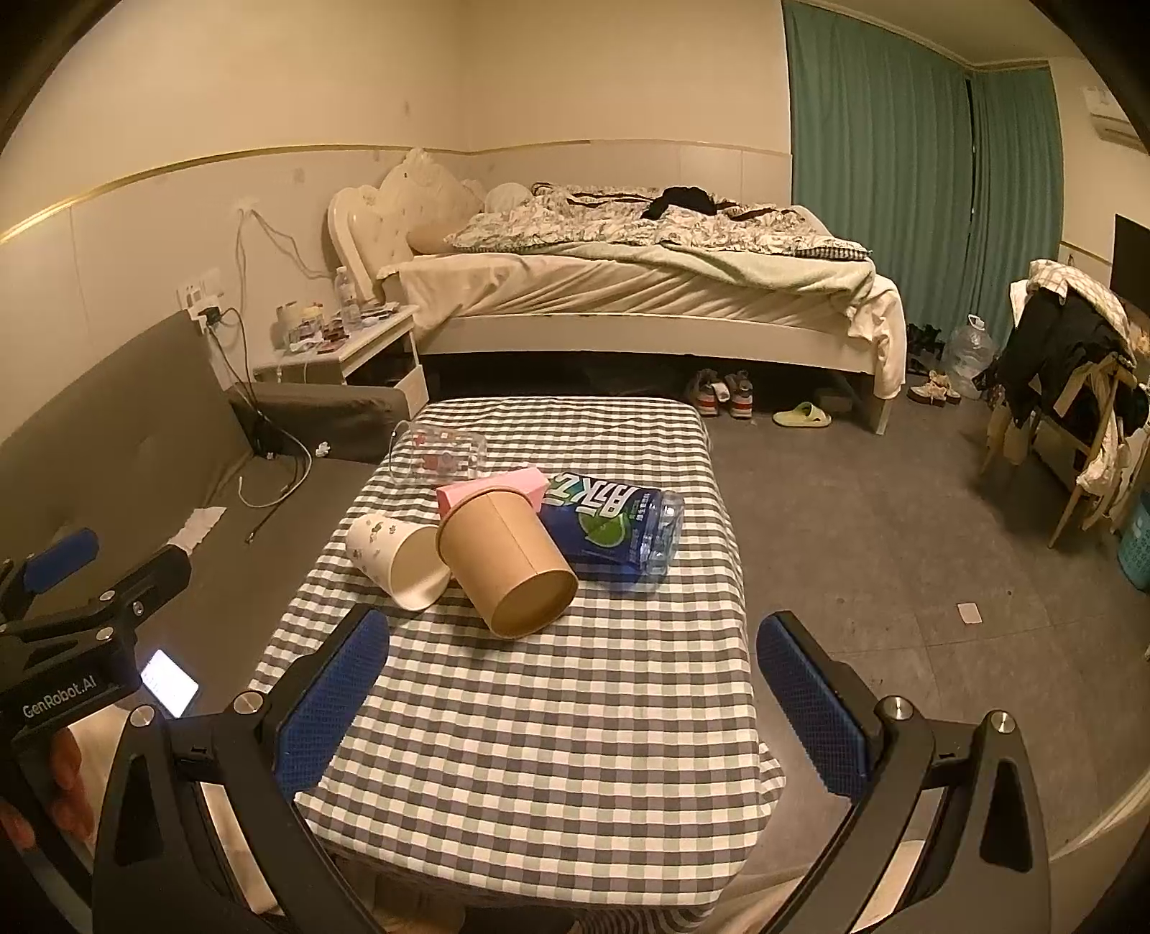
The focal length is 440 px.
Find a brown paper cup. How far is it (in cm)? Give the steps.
Position in the image: (493, 539)
Edges: (465, 498), (544, 625)
Size in the image = √((544 − 465)² + (625 − 498)²) = 150 px
Physical size ≈ 11.5 cm
Depth = focal length × physical size / size in the image = 440 × 11.5 / 150 = 33.7 cm
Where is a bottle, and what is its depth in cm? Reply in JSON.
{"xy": [349, 310], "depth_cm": 115.2}
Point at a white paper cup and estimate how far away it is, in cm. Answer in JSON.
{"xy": [397, 552], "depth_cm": 31.5}
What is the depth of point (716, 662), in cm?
29.6
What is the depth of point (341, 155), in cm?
125.0
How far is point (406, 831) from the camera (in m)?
0.199
